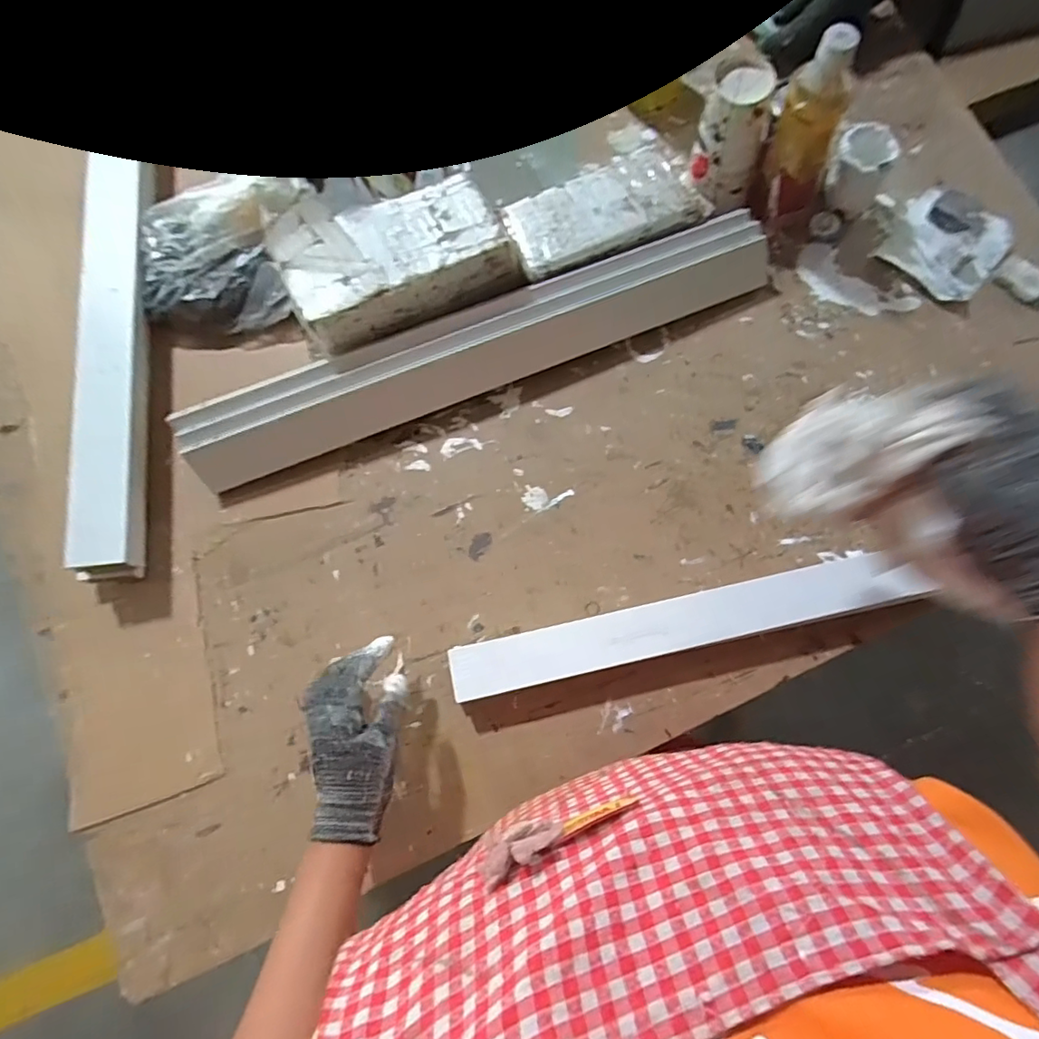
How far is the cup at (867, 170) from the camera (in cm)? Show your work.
Opposite edges: (882, 123), (836, 212)
Real size ≈ 11.4 cm
Apparent size = √((882 - 836)² + (212 - 123)²) = 100 px
Focal length ≈ 550 px
Distance = focal length · real size / apparent size = 550 · 11.4 / 100 = 62.7 cm
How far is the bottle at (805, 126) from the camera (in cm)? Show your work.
Opposite edges: (844, 22), (773, 230)
Real size ≈ 23.0 cm
Apparent size = √((844 - 773)² + (230 - 22)²) = 220 px
Distance = focal length · real size / apparent size = 550 · 23.0 / 220 = 57.5 cm
